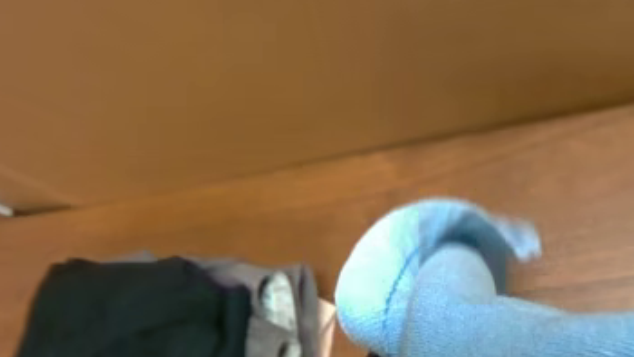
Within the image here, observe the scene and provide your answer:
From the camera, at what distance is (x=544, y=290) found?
0.48 m

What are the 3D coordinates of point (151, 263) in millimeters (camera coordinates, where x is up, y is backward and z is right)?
(-66, -486, -125)

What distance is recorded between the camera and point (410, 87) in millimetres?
509

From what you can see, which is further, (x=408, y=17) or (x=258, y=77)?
(x=258, y=77)

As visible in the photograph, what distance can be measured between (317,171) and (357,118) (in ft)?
0.31

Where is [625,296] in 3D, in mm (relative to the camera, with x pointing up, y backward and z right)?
(-99, -455, 256)

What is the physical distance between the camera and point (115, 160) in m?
0.63

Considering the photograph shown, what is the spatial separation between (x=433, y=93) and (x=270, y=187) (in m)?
0.21

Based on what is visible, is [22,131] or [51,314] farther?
[22,131]

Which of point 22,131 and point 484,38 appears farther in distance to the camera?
point 22,131

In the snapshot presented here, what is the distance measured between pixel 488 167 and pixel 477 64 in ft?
0.39

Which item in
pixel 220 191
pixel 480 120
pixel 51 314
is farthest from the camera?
pixel 220 191

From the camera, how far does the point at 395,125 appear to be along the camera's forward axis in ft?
1.85

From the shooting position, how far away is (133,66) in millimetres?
489

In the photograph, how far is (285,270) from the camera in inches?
19.68

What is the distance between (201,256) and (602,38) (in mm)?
441

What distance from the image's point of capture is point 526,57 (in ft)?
1.53

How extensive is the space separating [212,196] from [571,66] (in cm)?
39.5

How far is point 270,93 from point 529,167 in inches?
9.78

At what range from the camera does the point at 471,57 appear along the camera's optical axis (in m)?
0.47

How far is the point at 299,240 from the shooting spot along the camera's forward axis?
1.973 ft

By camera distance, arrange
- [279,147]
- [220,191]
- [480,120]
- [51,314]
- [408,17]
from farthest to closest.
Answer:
1. [220,191]
2. [279,147]
3. [480,120]
4. [51,314]
5. [408,17]

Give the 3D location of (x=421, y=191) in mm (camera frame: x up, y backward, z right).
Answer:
(-12, -571, 103)
